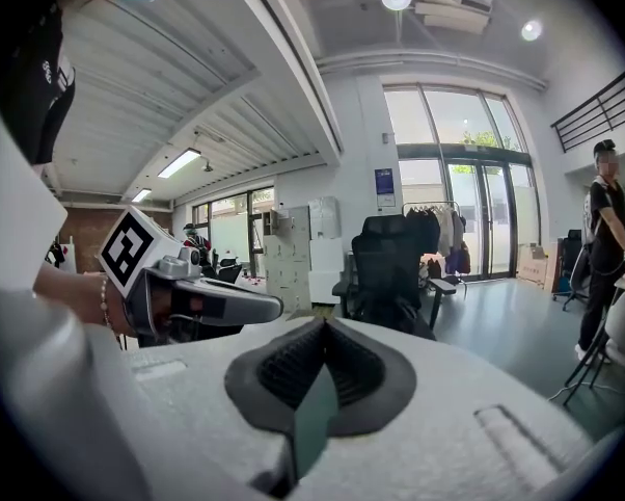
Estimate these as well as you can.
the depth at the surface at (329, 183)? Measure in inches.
106.6

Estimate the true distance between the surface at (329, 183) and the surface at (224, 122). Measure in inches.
75.9

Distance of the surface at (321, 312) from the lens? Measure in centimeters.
245.7

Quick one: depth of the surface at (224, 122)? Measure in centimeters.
154.0

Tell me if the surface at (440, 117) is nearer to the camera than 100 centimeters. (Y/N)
N

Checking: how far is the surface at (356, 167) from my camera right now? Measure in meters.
2.503

